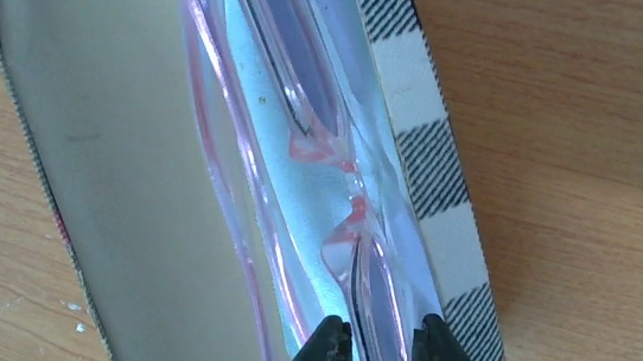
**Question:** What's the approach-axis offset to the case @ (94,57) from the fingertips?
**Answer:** roughly 5.4 centimeters

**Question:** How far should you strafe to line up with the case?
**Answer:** left: 7.8 centimeters

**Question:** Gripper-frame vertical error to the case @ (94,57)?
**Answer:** up: 4.3 centimeters

